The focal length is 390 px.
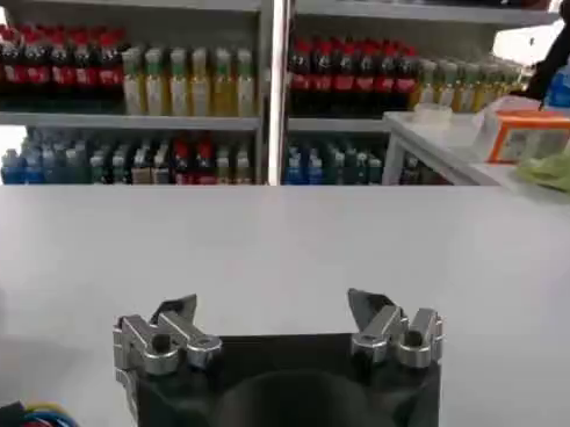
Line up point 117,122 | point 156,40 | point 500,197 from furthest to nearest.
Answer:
1. point 156,40
2. point 117,122
3. point 500,197

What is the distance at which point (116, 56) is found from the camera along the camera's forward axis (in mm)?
1176

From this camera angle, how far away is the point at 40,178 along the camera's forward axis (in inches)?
49.64

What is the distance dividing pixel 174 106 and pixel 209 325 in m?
1.07

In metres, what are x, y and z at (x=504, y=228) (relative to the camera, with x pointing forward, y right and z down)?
(0.521, 0.290, 0.019)

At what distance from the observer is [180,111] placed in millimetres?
1251

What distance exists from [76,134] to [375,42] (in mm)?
1166

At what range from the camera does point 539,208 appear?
58.6 centimetres

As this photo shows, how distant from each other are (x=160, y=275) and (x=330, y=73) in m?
1.08

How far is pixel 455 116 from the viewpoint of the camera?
1176mm

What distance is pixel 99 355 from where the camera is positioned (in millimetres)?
277

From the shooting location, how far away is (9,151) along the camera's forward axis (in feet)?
4.18

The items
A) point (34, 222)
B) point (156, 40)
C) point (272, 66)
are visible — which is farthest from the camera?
point (156, 40)

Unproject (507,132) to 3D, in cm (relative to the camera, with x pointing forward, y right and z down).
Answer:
(75.5, 42.6, -15.4)

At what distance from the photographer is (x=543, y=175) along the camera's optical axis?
0.68m

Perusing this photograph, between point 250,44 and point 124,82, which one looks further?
point 250,44

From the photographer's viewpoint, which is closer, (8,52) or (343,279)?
(343,279)

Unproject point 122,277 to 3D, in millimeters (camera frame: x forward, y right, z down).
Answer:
(362, -158, 62)

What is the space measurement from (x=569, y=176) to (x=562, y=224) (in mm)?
161

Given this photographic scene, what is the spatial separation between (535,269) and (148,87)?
1.16 metres

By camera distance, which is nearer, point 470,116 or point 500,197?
point 500,197

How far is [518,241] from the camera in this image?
1.597 feet

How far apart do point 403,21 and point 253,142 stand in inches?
29.84
